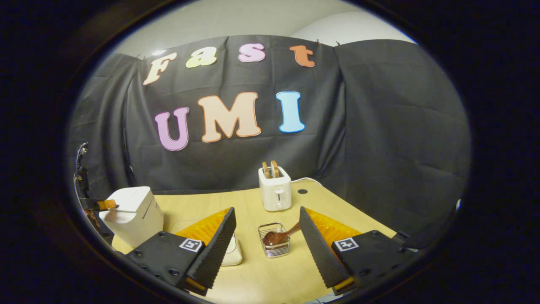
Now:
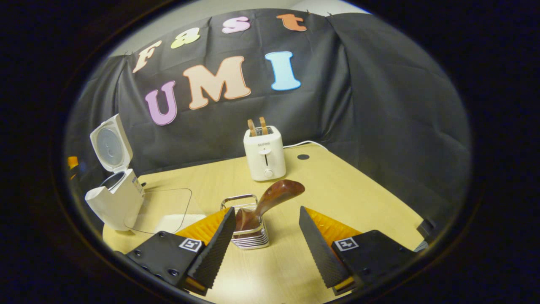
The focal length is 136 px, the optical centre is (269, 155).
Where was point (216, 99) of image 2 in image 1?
[228, 135]
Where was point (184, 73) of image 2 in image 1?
[198, 102]
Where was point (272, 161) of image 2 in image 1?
[283, 197]
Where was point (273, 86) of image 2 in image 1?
[281, 128]
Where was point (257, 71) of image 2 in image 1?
[268, 111]
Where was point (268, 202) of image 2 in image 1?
[298, 231]
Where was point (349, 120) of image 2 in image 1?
[341, 158]
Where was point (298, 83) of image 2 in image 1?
[302, 126]
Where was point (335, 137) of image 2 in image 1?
[328, 172]
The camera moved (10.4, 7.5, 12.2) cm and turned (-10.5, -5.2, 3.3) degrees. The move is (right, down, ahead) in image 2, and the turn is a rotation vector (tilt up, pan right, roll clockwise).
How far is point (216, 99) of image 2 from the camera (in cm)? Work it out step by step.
In image 1: (228, 135)
Lens distortion: too large to triangulate
Depth ≈ 63.2 cm
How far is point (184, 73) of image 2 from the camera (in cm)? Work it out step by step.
In image 1: (198, 102)
Lens distortion: too large to triangulate
Depth ≈ 52.9 cm
